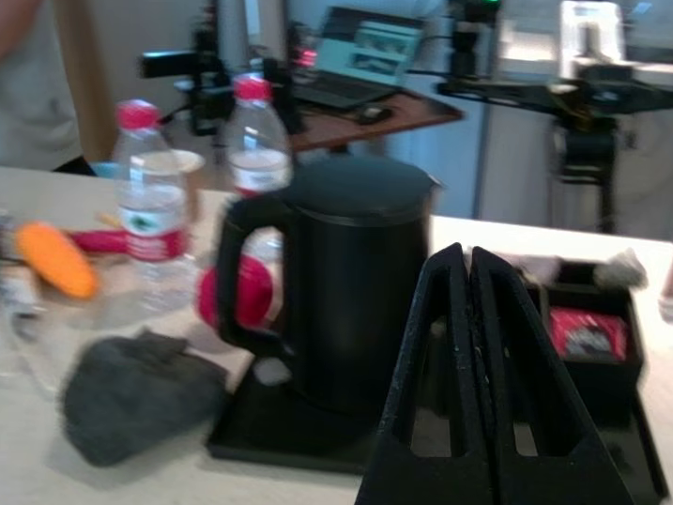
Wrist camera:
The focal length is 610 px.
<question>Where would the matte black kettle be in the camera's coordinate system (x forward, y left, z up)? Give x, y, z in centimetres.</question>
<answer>(43.2, 4.7, 6.5)</answer>
